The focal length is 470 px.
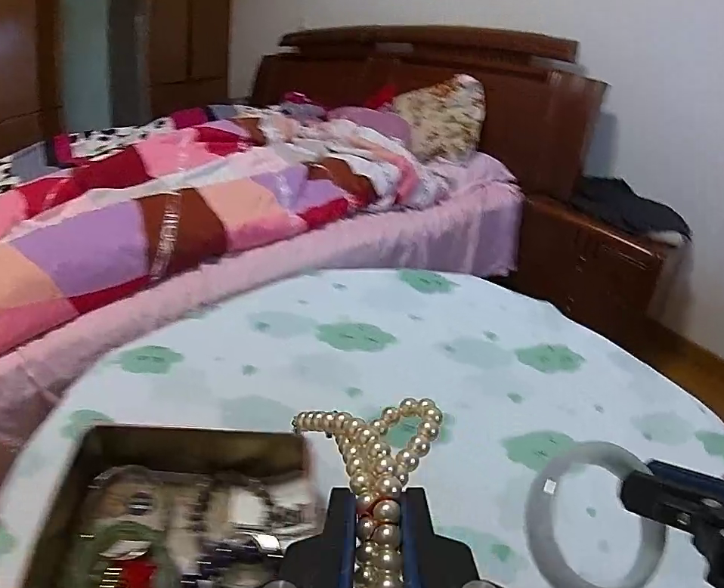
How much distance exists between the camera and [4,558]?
18.9cm

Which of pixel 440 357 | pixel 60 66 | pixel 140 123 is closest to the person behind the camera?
pixel 440 357

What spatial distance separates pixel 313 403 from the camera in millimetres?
351

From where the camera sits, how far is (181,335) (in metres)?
0.416

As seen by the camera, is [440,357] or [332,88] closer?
[440,357]

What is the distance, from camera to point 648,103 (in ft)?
4.531

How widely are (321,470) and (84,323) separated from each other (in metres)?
0.618

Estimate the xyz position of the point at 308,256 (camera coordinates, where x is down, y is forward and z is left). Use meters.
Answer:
(-0.083, 1.010, 0.115)

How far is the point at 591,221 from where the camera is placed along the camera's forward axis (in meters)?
1.387

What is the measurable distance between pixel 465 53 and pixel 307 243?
1.277m

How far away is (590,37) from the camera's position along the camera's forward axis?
1.448 meters

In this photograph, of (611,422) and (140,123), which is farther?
(140,123)

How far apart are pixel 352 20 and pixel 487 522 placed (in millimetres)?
2623

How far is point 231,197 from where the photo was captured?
1000mm

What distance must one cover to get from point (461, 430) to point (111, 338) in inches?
25.15

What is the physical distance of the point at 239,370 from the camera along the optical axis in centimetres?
37.8

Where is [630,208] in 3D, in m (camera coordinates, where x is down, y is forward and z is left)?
(-0.330, 1.391, -0.906)

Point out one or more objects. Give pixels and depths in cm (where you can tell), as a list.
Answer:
- bangle [592,523]
- pearl necklace [380,557]
- open jewelry tin [187,527]: 23.7 cm
